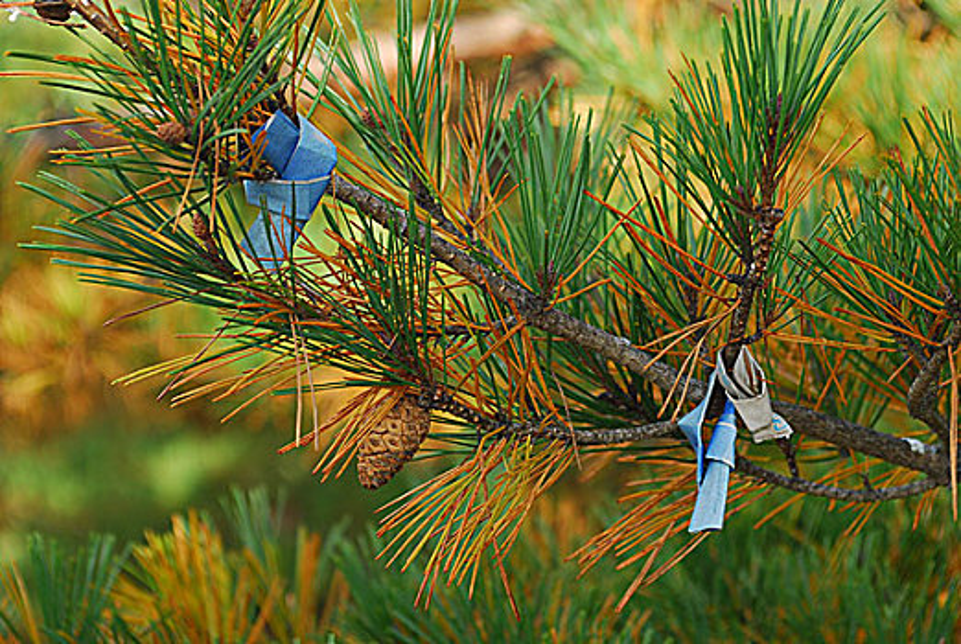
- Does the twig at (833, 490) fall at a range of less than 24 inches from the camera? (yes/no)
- No.
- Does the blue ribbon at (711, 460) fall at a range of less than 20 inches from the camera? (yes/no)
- No.
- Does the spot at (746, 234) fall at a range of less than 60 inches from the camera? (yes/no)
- Yes.
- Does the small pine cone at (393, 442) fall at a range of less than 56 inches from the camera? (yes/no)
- Yes.
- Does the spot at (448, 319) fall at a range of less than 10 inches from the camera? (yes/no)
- No.
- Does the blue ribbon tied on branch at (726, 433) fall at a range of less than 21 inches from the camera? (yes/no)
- No.
